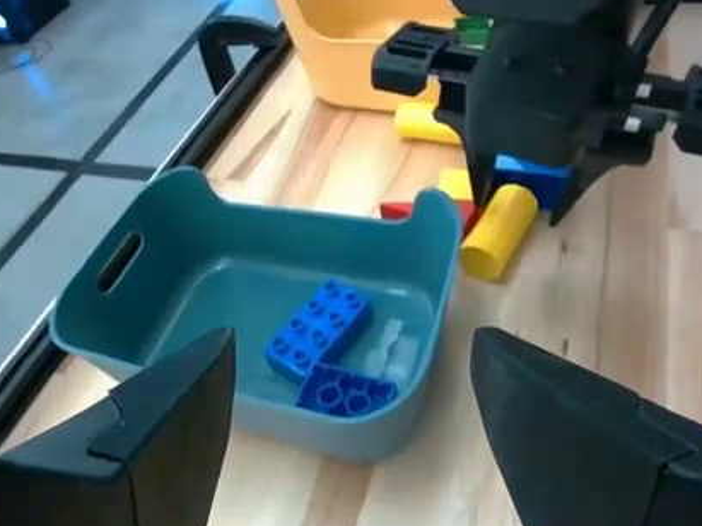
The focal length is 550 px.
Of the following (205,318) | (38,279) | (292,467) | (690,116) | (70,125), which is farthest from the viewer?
(70,125)

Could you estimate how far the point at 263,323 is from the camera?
0.363m

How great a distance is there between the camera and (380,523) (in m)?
0.276

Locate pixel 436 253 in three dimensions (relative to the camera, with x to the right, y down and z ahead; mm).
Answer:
(48, -5, 322)

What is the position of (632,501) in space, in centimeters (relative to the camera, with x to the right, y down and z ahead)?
(3.1, 2.7, 6.4)

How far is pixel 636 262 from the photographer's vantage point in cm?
35.5

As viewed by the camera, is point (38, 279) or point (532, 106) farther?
point (38, 279)

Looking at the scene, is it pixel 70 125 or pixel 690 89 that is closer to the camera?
pixel 690 89

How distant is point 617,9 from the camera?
0.228 metres

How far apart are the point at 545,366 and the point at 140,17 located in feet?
11.339

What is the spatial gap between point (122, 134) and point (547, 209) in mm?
2201

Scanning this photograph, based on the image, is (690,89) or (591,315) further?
(591,315)

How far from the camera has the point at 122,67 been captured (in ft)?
8.672

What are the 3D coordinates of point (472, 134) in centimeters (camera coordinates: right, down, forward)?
(5.2, -5.6, 24.5)

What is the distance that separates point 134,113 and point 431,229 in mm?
2325

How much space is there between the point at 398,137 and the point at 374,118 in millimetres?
37

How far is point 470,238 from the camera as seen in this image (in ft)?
1.153

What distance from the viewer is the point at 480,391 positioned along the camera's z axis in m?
0.104

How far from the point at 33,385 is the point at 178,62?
99.21 inches

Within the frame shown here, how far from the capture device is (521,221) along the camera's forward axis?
363mm

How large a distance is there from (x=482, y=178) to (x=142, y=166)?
6.400ft

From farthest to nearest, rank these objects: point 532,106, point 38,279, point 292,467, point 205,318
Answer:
1. point 38,279
2. point 205,318
3. point 292,467
4. point 532,106

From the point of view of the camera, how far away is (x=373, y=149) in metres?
0.469
